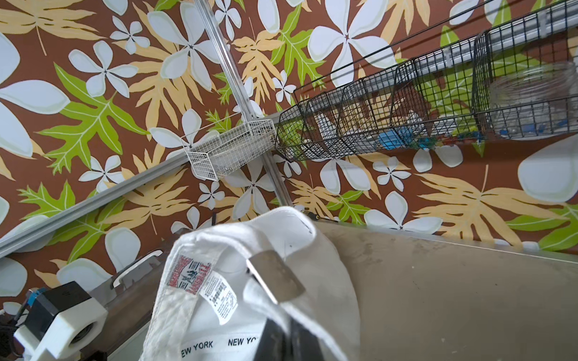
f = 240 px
Q1. What is the distance between the camera and pixel (200, 29), in millimeters? Roughly is fine.
A1. 824

Q2. Give me the depth of pixel (141, 225). [millimeters] Roughly is fine.
A2. 709

Q3. Figure out whether pixel (457, 240) or pixel (555, 149) is nearer the camera.
A3. pixel (555, 149)

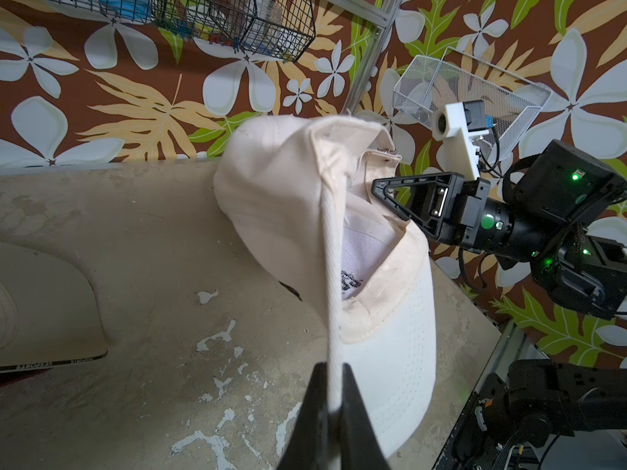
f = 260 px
Q4. What is the distance between the camera and pixel (531, 431), in millimeters? Roughly is fine.
A4. 342

Q5. Give me the depth of pixel (93, 359). [millimeters] Roughly is fine.
A5. 320

Q6. Figure out whether pixel (499, 253) or pixel (67, 207) is nearer the camera.
A6. pixel (499, 253)

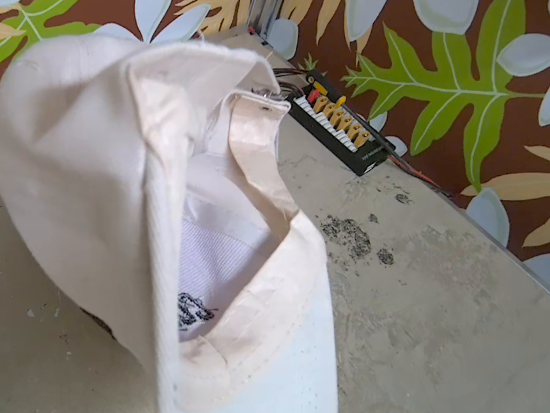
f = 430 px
Q7. What is the distance between the camera and pixel (360, 361), in millimeters? Roughly is fine.
A7. 419

Q8. Give me the depth of pixel (463, 140). [millimeters] Roughly is fine.
A8. 644

Q9. Figure out whether pixel (460, 277) or pixel (351, 391) is nearer the camera.
A9. pixel (351, 391)

